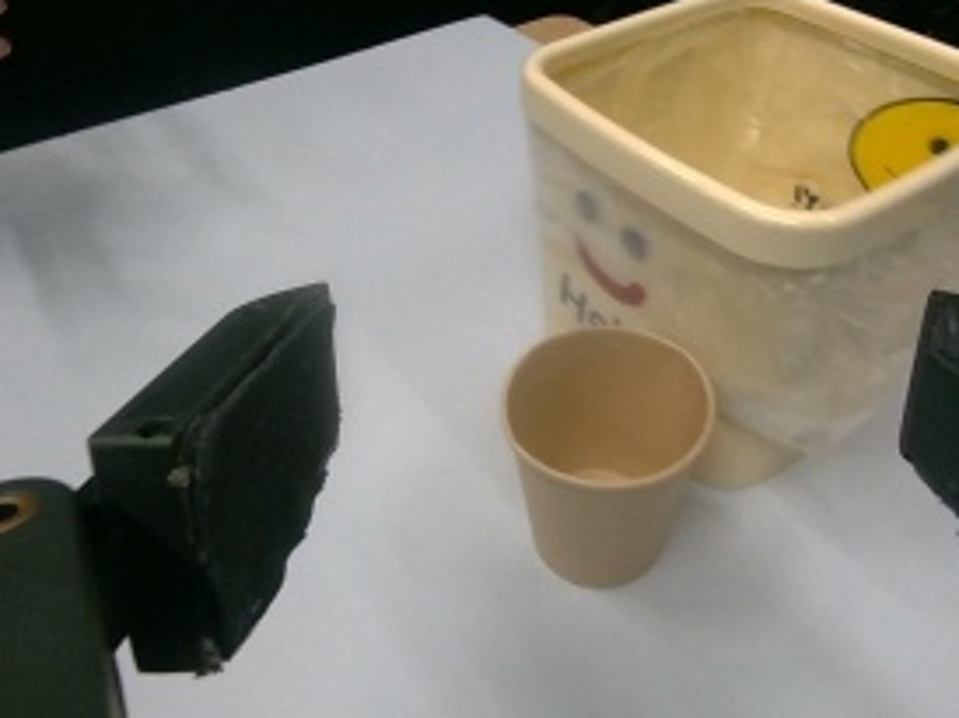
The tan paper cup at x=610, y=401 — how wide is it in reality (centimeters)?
7.0 centimeters
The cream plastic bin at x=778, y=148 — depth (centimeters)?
40.3 centimeters
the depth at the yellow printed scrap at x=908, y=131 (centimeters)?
33.6 centimeters
